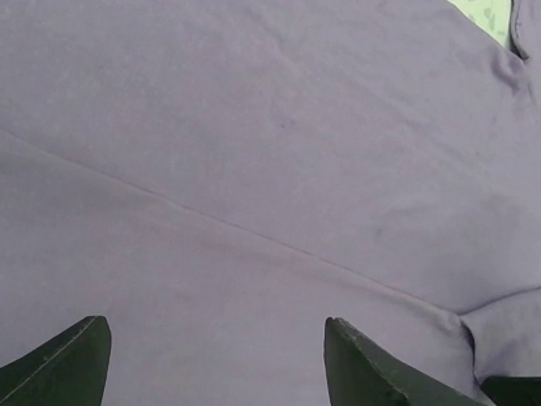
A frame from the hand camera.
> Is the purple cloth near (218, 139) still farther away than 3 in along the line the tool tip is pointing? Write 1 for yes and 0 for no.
1
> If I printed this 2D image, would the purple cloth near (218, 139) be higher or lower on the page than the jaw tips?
higher
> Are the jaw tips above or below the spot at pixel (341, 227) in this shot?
below
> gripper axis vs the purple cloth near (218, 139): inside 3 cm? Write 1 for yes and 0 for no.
0
